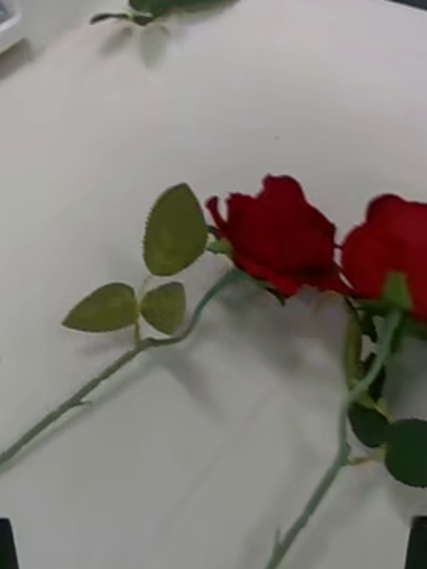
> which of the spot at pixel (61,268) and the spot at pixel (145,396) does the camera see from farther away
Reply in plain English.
Ranking the spot at pixel (61,268) and the spot at pixel (145,396) by depth, the farther comes out as the spot at pixel (61,268).
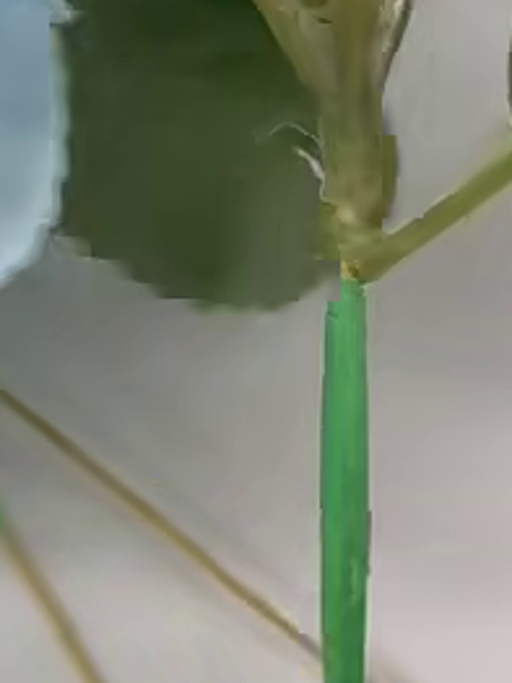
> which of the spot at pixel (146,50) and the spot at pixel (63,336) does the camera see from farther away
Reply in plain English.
Ranking the spot at pixel (146,50) and the spot at pixel (63,336) by depth, the farther comes out as the spot at pixel (63,336).
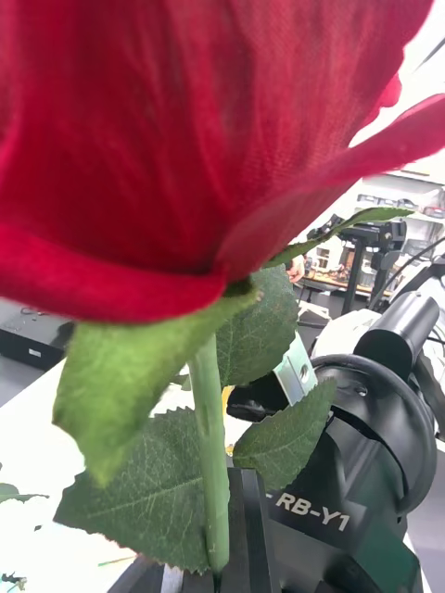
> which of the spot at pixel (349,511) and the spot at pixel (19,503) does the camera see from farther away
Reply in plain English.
Ranking the spot at pixel (349,511) and the spot at pixel (19,503) by depth, the farther comes out as the spot at pixel (19,503).
